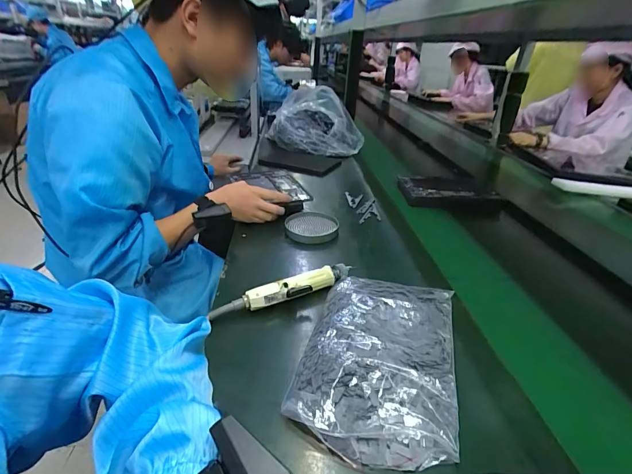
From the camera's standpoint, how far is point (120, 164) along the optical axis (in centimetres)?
54.4

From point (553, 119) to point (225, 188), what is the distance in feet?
7.30

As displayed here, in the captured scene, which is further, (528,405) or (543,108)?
(543,108)

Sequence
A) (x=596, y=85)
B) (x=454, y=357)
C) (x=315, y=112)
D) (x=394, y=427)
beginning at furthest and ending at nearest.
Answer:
(x=596, y=85)
(x=315, y=112)
(x=454, y=357)
(x=394, y=427)

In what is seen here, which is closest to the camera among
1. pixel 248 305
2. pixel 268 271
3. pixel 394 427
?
pixel 394 427

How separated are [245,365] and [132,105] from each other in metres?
0.45

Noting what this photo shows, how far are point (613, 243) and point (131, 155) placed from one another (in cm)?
116.1

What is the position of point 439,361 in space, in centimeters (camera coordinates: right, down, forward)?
(15.0, 15.1, 42.1)

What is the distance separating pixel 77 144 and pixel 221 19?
35.2cm

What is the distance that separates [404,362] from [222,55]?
68.8cm

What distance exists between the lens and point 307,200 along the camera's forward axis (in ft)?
2.68

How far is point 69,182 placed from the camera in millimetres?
531

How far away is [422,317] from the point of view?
1.579 ft

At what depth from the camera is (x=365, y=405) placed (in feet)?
1.24

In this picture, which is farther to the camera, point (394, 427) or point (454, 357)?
point (454, 357)

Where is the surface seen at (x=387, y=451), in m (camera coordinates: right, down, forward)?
(0.071, 0.214, 0.345)

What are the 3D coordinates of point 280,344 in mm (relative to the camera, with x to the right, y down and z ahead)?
(-49, 147, 477)

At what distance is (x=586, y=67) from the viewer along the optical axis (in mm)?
1699

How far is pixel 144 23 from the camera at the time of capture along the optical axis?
0.68 metres

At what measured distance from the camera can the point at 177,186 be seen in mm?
734

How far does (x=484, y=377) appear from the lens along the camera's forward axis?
43.2 centimetres

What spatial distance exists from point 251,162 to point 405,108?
1833 millimetres

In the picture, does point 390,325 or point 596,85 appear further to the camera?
point 596,85
